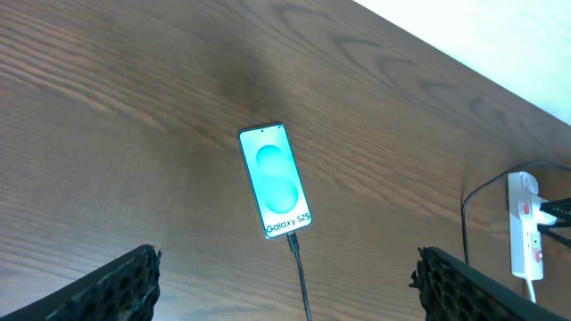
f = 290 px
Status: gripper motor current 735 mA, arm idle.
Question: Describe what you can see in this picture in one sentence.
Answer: A phone-like device with a light blue-green face and a dark cable at its lower end lies on a brown wood-grain surface, with a white power strip at the right and two dark gripper fingers at the bottom.

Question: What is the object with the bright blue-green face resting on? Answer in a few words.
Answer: A brown wooden surface

Question: How far does the camera sit from pixel (260, 255)?
Answer: 369 millimeters

Question: Which is nearer to us in this shot, pixel (516, 209) or pixel (398, 165)?
Answer: pixel (398, 165)

Question: Less than 900 millimeters from the camera: is that where pixel (537, 261) is?
Answer: yes

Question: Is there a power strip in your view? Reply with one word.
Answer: Yes

Question: How far off is the point at (500, 36) from whoever took this picture?
Answer: 546 millimeters

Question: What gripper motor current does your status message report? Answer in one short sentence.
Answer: The gripper motor current is 735 mA.

